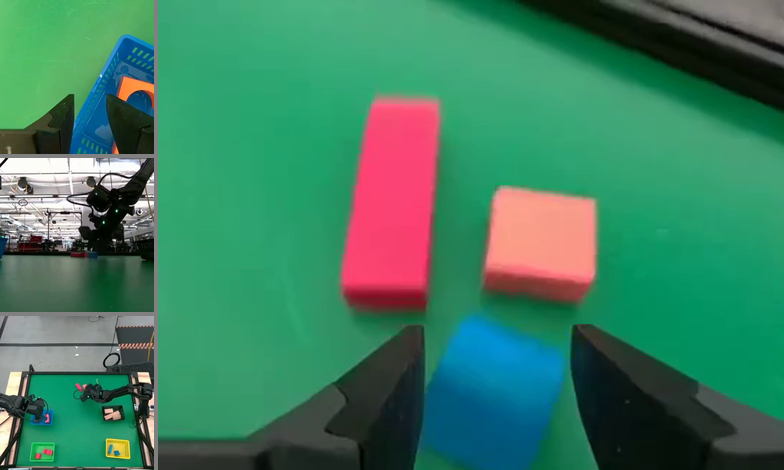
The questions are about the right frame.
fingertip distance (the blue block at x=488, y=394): 0.015 m
